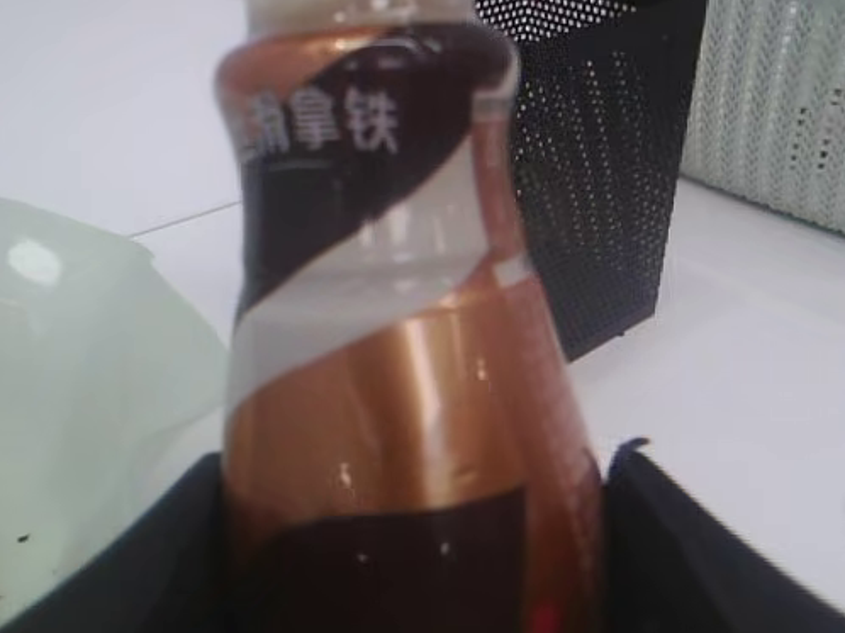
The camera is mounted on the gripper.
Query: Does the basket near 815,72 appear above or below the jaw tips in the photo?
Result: The basket near 815,72 appears above the jaw tips in the photo.
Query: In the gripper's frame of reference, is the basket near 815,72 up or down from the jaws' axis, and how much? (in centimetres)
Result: Shift 4.0 centimetres up.
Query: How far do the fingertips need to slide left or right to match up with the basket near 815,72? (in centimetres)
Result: Just about 14.2 centimetres to the right.
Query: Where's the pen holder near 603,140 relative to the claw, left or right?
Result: It's right for the pen holder near 603,140.
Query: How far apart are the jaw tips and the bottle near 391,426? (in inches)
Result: About 1.5 inches straight-line.
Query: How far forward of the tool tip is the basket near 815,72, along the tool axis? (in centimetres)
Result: 21.0 centimetres in the pointing direction.
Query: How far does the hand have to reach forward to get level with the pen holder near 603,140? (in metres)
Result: Roughly 0.124 metres ahead of the tips.
